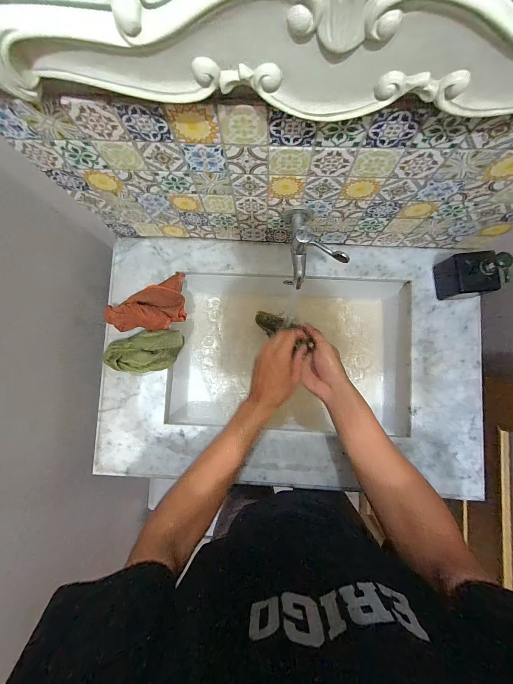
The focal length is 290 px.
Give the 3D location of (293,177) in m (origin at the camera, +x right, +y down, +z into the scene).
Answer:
(0.046, -0.206, 0.357)

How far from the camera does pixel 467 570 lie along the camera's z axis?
319 millimetres

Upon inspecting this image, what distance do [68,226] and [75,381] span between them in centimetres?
29.7

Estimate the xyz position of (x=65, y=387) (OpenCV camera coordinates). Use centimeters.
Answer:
(-37.4, 8.7, 56.7)

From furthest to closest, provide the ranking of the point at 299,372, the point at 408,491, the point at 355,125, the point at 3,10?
1. the point at 299,372
2. the point at 408,491
3. the point at 355,125
4. the point at 3,10

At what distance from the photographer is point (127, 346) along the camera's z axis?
1.696 feet

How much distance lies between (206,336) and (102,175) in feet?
1.256

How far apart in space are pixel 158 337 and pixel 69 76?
0.351 meters

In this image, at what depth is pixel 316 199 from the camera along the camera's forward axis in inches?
15.93

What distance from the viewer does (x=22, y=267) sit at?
459 millimetres

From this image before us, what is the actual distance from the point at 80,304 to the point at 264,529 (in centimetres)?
55.0

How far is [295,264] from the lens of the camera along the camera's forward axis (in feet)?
1.434

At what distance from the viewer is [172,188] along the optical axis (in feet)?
1.296

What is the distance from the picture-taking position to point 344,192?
382mm

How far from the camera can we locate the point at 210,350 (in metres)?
0.687

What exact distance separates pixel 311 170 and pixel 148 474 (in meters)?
0.560

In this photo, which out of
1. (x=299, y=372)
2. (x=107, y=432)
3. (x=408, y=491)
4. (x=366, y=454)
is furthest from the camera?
(x=107, y=432)

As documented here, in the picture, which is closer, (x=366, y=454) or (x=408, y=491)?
(x=408, y=491)

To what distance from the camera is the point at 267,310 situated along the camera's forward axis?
672mm

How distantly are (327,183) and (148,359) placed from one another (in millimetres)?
404

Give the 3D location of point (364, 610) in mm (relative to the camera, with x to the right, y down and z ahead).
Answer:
(88, 220, 246)

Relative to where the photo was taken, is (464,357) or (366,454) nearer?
(366,454)
